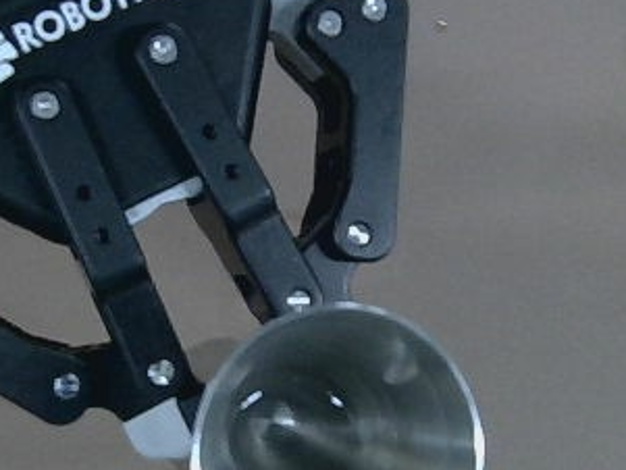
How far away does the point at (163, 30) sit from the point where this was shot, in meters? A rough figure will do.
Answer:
roughly 0.19 m
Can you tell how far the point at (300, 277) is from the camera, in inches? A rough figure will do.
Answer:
roughly 8 in
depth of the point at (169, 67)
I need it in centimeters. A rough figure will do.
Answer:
roughly 19 cm
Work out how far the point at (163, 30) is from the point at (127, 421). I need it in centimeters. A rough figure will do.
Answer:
roughly 8 cm
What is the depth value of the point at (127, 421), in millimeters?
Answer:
roughly 188 mm
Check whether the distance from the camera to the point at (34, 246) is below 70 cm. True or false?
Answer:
true
